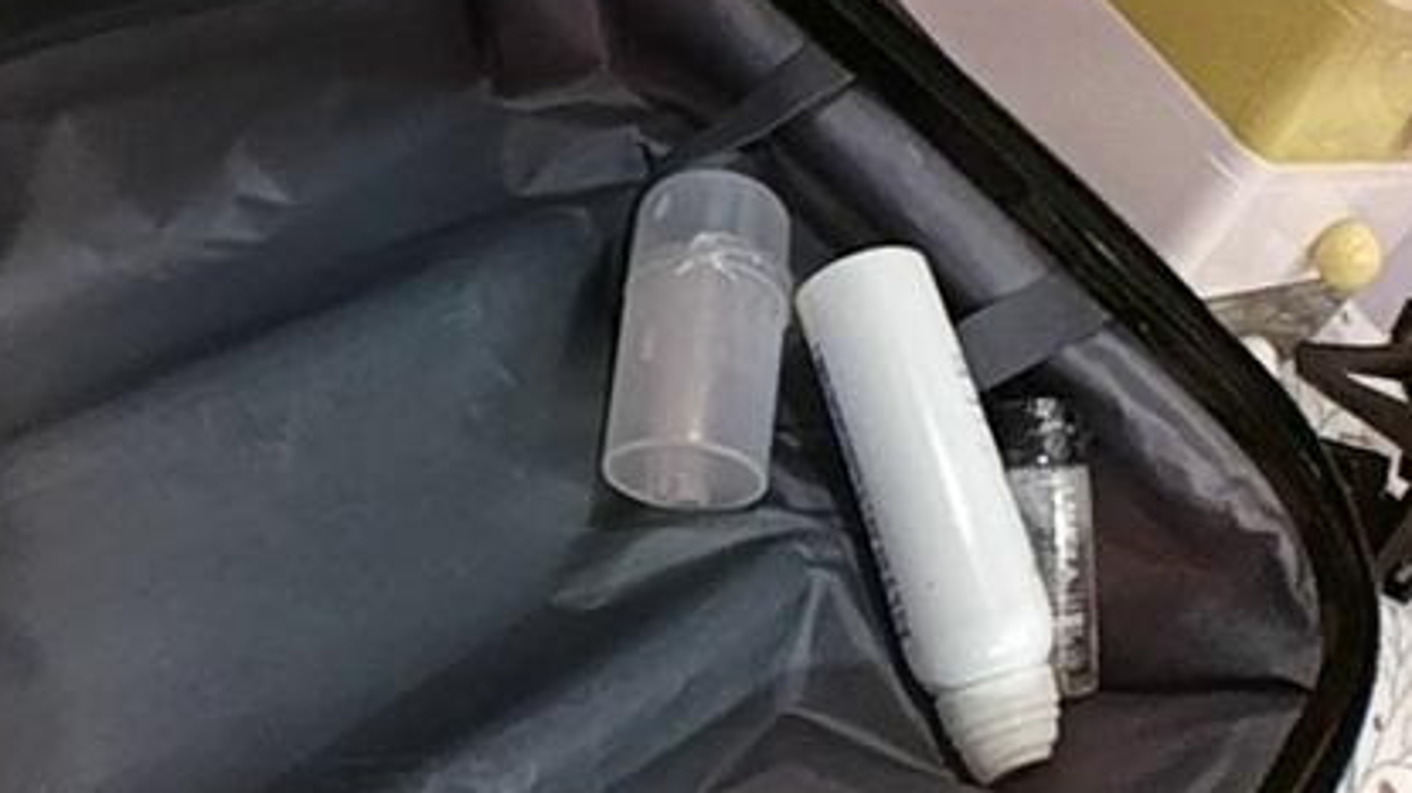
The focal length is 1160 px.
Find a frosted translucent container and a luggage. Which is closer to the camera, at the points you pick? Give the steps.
Frosted translucent container: pixel (706, 267), depth ≈ 34.1 cm
Luggage: pixel (93, 590), depth ≈ 28.6 cm
Comparison: 28.6 < 34.1
Answer: luggage
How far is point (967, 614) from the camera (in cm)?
30.1
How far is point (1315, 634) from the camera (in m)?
0.274
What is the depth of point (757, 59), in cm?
38.8
